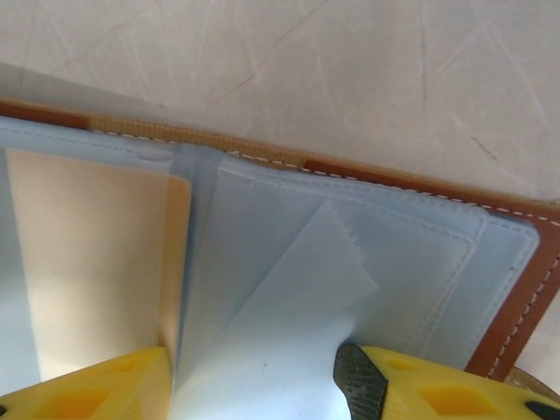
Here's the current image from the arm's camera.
[INFO] sideways move to the cream-coloured card at <82, 253> (millimeters): 39 left
[INFO] sideways move to the translucent pale sheet at <279, 319> (millimeters): 4 right
[INFO] the cream-coloured card at <82, 253> vertical offset from gripper line, tool frame (millimeters): 32 up
